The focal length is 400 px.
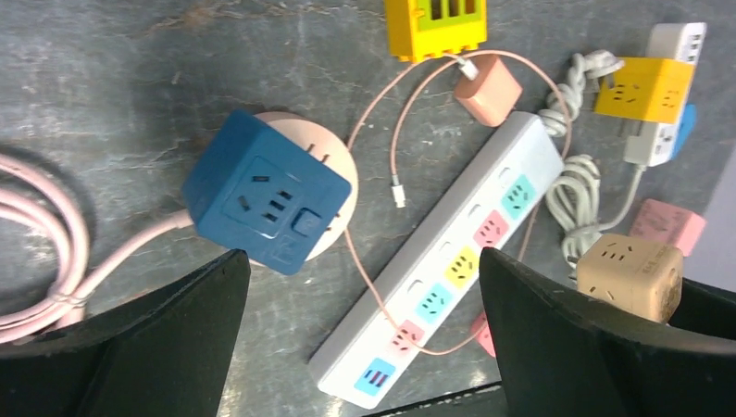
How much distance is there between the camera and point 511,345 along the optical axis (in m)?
0.117

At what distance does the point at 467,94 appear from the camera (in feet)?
1.041

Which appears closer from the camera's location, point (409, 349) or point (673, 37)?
point (409, 349)

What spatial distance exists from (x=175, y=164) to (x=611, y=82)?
0.400 m

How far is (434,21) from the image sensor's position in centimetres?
26.3

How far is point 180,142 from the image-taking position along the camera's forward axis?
24.2 cm

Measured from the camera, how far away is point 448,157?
35.2 centimetres

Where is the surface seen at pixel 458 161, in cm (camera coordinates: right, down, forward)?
(8.1, -4.2, 36.0)

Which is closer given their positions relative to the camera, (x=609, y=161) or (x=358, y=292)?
(x=358, y=292)

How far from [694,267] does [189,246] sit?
84.4 centimetres

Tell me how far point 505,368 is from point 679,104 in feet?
1.392

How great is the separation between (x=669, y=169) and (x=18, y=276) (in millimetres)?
725

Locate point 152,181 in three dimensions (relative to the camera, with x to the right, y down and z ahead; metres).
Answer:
(-0.131, -0.017, 0.241)

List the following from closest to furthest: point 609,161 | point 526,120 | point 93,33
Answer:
point 93,33 < point 526,120 < point 609,161

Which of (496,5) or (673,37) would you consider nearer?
(496,5)

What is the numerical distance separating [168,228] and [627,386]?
0.240 meters

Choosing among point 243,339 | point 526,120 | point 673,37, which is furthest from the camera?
point 673,37

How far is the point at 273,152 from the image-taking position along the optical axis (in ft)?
0.598

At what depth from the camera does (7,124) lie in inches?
7.85

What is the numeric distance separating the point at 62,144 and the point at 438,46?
23.4 cm

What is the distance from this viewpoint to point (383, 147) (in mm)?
316

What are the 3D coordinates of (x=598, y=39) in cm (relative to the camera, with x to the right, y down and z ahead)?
(23.2, -17.0, 39.9)

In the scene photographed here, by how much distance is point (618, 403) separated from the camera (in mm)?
68
